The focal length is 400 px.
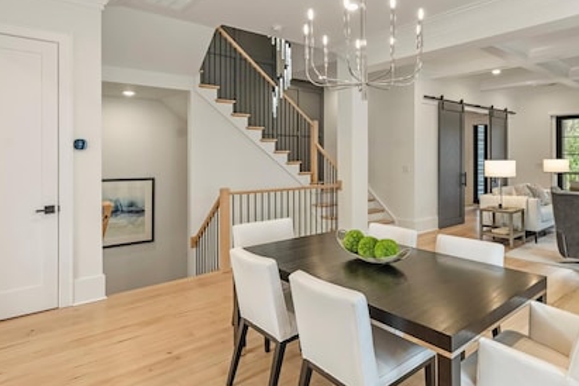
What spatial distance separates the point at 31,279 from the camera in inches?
146

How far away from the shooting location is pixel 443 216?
7080mm

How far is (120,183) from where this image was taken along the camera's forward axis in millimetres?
6687

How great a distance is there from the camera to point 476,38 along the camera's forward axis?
3648 mm

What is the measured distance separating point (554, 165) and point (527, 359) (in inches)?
261

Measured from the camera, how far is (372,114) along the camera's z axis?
734cm

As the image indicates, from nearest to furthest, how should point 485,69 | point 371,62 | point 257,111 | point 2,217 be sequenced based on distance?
point 2,217
point 371,62
point 485,69
point 257,111

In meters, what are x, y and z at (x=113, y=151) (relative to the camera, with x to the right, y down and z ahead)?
(-2.68, -0.69, 6.64)

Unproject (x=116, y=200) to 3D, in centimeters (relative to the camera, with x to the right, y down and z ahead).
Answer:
(-263, 8, 670)

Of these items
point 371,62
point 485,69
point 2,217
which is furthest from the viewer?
point 485,69

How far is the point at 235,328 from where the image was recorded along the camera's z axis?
9.39 ft

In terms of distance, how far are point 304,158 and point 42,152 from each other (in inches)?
184

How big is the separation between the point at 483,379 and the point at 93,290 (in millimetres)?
3488

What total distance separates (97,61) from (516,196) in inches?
233

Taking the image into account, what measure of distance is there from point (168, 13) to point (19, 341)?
3.16 m

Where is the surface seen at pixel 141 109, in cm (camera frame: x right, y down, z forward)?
(-232, -138, 672)

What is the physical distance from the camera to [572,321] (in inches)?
65.8

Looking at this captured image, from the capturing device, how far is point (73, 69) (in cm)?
373

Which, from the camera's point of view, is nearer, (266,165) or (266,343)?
(266,343)

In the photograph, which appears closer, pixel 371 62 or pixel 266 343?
pixel 266 343

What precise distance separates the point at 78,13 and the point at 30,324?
2618mm

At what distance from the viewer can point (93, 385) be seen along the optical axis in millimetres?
2648

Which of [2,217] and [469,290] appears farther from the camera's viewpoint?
[2,217]
